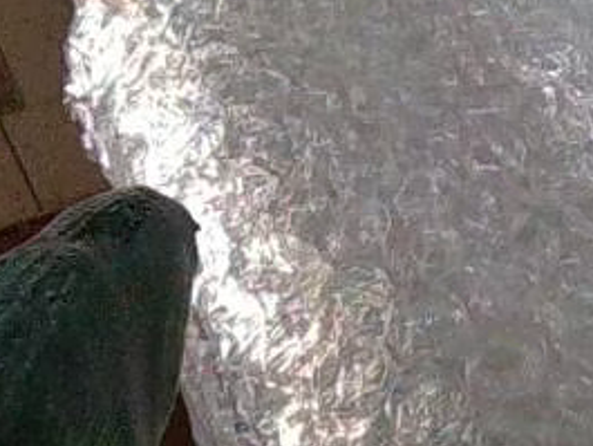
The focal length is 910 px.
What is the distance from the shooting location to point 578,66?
0.15 metres

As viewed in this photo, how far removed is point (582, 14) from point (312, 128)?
53 mm

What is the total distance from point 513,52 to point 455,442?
0.243ft

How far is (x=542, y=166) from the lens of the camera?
0.434 ft

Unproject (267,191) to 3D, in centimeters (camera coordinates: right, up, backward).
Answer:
(-0.4, 0.5, -14.8)

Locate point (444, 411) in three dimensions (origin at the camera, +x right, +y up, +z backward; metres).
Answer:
(0.019, -0.023, -0.111)

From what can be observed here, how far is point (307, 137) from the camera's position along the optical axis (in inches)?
6.00

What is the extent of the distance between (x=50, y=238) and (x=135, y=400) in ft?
0.05

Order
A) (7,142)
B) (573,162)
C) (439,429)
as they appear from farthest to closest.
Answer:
(7,142) > (573,162) > (439,429)

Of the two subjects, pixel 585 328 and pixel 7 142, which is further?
pixel 7 142

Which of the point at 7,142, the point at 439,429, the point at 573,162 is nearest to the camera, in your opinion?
the point at 439,429

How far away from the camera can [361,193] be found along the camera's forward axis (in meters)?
0.14

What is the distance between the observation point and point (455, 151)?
0.14 metres

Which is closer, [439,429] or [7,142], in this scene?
[439,429]

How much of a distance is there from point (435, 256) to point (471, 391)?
2.3 centimetres

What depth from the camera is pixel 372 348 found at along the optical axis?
0.12 m

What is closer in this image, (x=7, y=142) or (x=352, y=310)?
(x=352, y=310)

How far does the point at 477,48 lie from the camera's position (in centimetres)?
15.6

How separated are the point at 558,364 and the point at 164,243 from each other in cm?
5.1

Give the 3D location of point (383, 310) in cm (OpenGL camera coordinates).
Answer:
(1.2, -1.2, -12.4)

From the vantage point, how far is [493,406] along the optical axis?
109 millimetres

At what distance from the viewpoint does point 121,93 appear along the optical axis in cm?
18.5

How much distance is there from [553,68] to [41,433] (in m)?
0.11
